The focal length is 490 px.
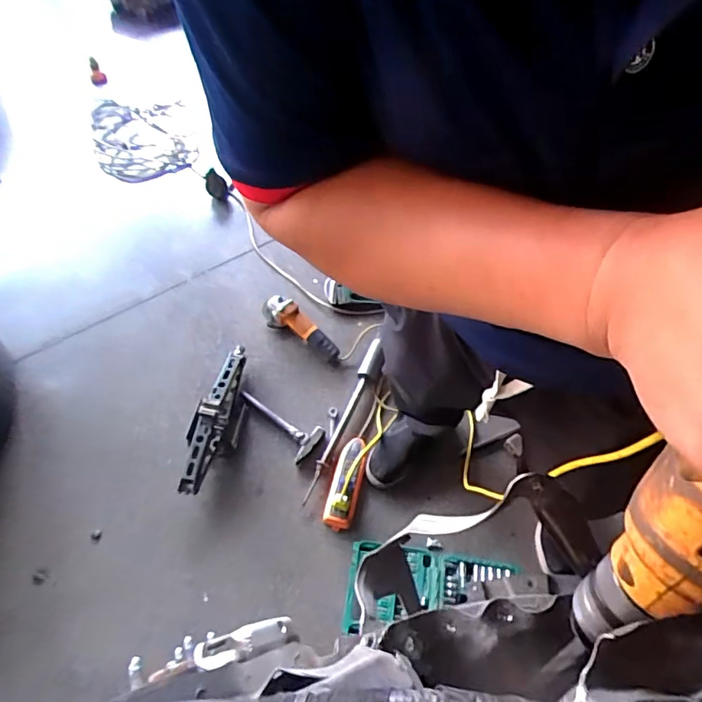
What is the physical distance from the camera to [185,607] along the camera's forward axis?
1071 millimetres

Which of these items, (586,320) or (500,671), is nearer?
(586,320)

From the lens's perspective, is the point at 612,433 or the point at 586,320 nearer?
the point at 586,320

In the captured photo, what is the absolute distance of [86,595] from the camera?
119.9 cm

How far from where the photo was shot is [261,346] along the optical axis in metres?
1.425

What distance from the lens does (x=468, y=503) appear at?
1223mm

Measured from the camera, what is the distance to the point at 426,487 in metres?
1.211

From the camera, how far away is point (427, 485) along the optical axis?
1.213 meters

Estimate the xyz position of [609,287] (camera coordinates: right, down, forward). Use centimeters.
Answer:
(10.1, -2.5, 19.1)

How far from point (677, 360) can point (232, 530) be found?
115.0 centimetres

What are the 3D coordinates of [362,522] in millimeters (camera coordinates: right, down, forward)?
(27, 412, 1176)

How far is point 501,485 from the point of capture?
48.66 inches

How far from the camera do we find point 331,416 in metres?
1.322

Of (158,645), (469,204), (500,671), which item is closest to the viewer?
(469,204)

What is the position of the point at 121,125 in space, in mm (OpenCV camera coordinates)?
(-949, -936, 2030)

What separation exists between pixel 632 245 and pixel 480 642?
10.25 inches

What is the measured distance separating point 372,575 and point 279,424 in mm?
927

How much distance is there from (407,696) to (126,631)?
1.422m

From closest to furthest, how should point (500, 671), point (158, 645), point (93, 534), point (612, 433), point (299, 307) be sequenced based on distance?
point (500, 671), point (612, 433), point (158, 645), point (93, 534), point (299, 307)

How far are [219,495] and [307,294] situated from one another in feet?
2.131

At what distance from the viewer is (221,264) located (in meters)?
1.657

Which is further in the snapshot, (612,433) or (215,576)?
(215,576)

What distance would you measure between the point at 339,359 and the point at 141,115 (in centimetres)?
149.1
